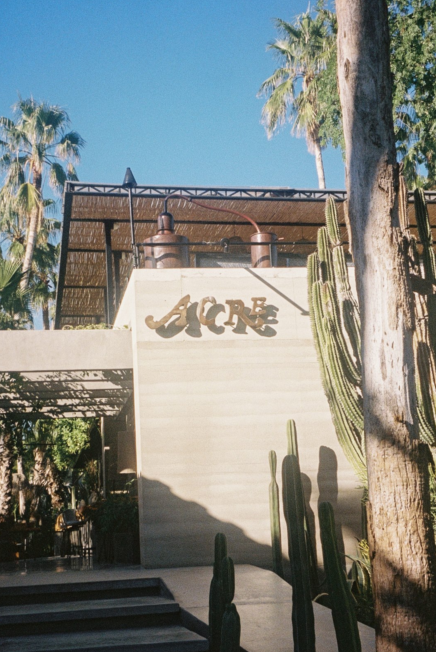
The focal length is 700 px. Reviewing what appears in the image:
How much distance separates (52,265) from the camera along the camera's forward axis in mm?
23422

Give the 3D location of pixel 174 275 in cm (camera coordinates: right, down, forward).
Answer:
(-60, -68, 954)

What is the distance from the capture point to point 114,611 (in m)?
6.26

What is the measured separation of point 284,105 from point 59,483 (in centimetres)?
1383

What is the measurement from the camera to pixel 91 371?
10295mm

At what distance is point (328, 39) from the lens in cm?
1235

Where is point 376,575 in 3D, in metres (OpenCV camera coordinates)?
(0.74, 1.16, 3.25)

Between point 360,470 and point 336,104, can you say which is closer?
point 360,470

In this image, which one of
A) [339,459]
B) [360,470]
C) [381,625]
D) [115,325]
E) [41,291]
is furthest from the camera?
[41,291]

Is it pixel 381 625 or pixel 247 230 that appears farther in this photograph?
pixel 247 230

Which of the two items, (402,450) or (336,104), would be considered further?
(336,104)

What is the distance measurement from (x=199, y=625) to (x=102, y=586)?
6.89 ft

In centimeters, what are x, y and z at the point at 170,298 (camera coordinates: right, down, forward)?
(-64, -37, 947)

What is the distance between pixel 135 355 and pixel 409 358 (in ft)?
20.6

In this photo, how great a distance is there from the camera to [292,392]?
9.52 m

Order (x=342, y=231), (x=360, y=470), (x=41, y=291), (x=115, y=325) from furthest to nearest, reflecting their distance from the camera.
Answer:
(x=41, y=291)
(x=342, y=231)
(x=115, y=325)
(x=360, y=470)

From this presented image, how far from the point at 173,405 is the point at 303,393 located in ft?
5.85

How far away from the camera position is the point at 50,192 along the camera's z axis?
23.9 metres

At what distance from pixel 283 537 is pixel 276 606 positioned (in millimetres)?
2685

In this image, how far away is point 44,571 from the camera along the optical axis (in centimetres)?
915

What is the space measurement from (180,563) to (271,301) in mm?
3694

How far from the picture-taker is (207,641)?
5236 mm

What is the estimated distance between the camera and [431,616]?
3.06 meters
